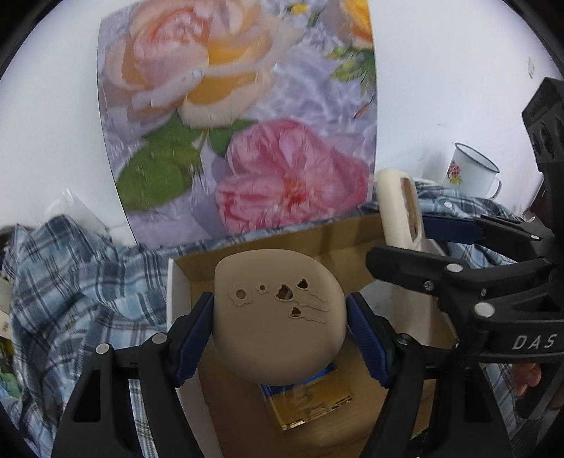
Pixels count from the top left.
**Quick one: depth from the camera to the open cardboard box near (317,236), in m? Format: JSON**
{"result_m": 0.195}

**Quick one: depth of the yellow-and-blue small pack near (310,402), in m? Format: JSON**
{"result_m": 0.111}

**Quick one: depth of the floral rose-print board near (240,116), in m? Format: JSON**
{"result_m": 0.176}

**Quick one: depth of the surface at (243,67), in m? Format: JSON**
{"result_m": 0.150}

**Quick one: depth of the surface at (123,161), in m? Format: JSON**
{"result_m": 0.165}

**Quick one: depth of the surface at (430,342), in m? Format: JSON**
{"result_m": 0.147}

